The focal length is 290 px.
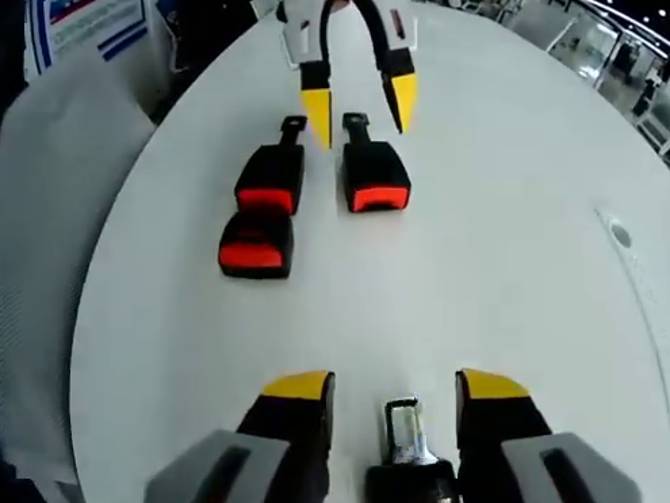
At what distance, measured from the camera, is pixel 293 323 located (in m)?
0.184

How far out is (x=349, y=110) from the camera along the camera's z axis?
322 millimetres

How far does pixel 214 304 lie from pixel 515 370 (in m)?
0.217

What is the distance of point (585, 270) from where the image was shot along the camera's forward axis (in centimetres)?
19.7

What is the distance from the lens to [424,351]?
0.560 ft

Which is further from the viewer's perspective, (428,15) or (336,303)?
(428,15)

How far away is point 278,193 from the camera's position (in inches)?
8.31

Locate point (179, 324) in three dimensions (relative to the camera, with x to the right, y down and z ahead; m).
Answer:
(-0.115, 0.052, 0.182)

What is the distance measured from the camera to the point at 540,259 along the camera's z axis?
0.205 metres

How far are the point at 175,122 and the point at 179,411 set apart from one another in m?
0.352

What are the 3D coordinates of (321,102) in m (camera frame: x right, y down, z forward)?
(-0.013, -0.109, 0.191)

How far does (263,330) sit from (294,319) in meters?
0.022

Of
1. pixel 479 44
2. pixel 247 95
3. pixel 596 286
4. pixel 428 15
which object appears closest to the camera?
pixel 596 286

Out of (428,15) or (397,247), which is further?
(428,15)

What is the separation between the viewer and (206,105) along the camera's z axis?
1.138 feet

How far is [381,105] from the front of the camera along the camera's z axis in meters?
0.331

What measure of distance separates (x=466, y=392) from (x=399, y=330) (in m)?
0.099

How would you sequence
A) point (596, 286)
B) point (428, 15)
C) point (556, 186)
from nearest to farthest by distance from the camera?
point (596, 286) < point (556, 186) < point (428, 15)

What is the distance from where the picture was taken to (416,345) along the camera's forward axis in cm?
17.4

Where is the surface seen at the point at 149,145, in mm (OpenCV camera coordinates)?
(-251, -134, 302)

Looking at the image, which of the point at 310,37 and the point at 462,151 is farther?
the point at 462,151

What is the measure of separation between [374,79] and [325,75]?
249 millimetres

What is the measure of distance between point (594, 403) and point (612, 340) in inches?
2.59
